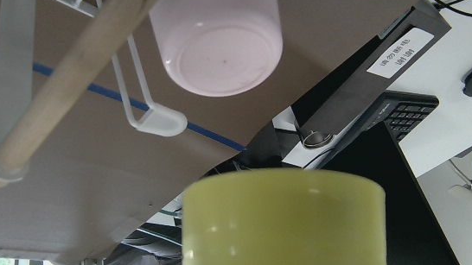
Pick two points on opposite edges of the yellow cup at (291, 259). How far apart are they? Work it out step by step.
True size: about 6.4 cm
Edges: (183, 259), (385, 259)
Apparent size = 385 - 183 = 202 px
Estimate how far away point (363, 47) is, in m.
0.514
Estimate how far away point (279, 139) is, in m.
0.718
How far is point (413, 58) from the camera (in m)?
0.537
